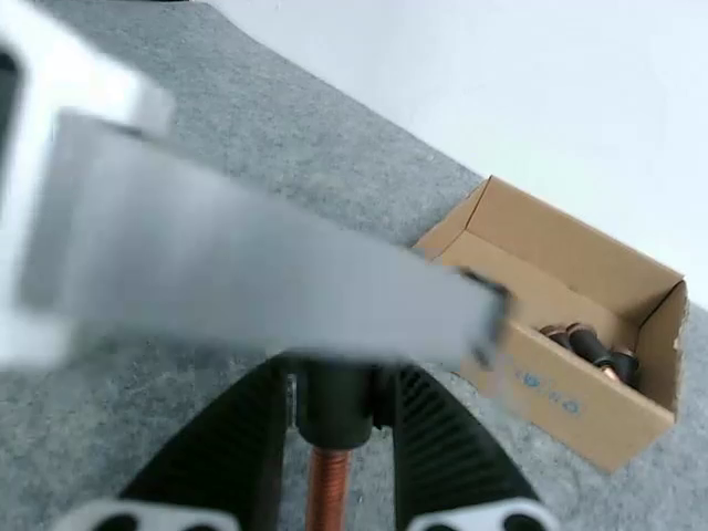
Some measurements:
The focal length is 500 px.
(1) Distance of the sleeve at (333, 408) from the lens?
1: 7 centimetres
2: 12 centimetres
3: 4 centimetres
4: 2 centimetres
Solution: 2
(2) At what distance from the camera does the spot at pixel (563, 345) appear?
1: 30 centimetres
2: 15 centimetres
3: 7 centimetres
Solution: 1
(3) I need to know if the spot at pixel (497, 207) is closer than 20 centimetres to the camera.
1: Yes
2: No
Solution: 2
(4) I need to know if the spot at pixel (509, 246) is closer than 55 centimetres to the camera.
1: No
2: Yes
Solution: 2
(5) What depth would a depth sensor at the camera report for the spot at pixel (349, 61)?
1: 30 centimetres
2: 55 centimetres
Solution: 2
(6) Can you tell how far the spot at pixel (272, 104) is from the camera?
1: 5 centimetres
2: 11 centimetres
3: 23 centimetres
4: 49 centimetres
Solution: 4
